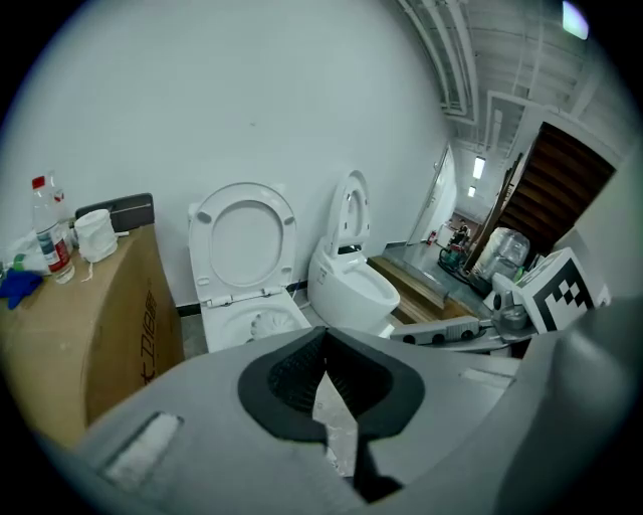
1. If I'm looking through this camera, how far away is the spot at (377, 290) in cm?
101.6 centimetres
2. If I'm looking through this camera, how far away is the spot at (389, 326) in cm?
116.3 centimetres
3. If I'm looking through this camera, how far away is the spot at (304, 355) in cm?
7.8 centimetres
